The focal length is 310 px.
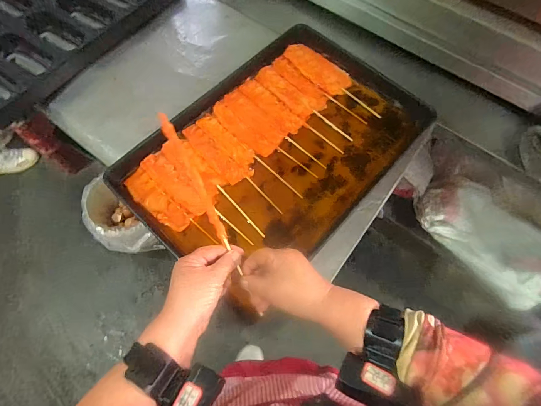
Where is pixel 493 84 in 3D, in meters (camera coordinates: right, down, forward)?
(0.567, -0.303, 0.799)

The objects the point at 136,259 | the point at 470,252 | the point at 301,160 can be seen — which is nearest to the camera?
the point at 301,160

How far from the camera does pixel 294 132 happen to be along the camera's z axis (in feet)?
2.239

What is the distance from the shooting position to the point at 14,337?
1163 mm

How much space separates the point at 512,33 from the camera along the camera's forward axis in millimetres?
722

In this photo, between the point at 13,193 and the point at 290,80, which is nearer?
the point at 290,80

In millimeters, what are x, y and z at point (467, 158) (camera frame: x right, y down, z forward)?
(741, -167, 1180)

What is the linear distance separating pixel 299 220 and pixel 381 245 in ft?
2.470

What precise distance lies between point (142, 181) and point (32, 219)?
1084mm

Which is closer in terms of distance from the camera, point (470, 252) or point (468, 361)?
point (468, 361)

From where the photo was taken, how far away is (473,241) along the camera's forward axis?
116.0 cm

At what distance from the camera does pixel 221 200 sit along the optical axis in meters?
0.610

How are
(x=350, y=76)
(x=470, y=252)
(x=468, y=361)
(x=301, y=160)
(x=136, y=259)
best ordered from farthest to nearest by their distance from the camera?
(x=136, y=259), (x=470, y=252), (x=350, y=76), (x=301, y=160), (x=468, y=361)

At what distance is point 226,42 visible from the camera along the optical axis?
0.834m

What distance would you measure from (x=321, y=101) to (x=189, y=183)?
1.170ft

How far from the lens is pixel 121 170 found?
0.598 m

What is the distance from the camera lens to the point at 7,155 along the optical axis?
137.0 centimetres

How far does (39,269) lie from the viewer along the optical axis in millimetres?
1262

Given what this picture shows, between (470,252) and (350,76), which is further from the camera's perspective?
(470,252)

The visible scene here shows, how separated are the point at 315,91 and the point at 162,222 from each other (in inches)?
17.82

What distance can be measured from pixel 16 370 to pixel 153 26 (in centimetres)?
130.3

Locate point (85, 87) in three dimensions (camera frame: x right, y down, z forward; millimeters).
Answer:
(-435, -273, 702)

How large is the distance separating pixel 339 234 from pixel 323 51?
45.0cm
